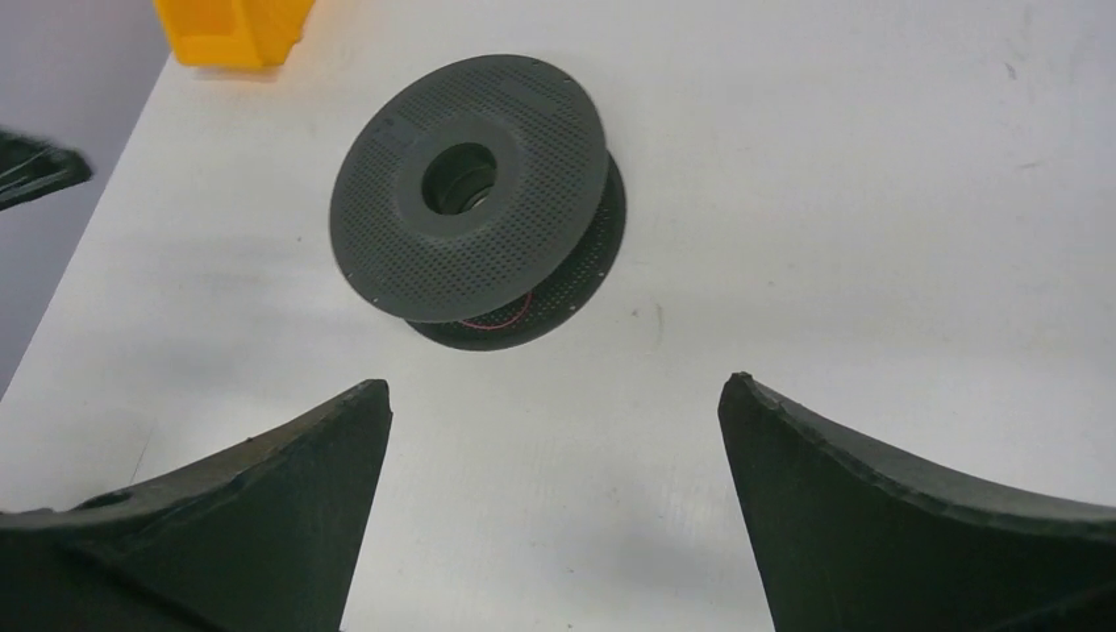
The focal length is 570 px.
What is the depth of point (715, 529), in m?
0.315
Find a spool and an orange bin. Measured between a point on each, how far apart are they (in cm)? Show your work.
Spool: pixel (478, 210), depth ≈ 35.8 cm
Orange bin: pixel (219, 36), depth ≈ 54.8 cm
Gap across the image ≈ 34.9 cm
Depth gap = 54.8 − 35.8 = 19.0 cm
Straight-line distance = √(gap across the image² + depth gap²) = √(34.9² + 19.0²) = 39.7 cm
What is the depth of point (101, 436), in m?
0.482
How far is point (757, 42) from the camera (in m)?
0.415
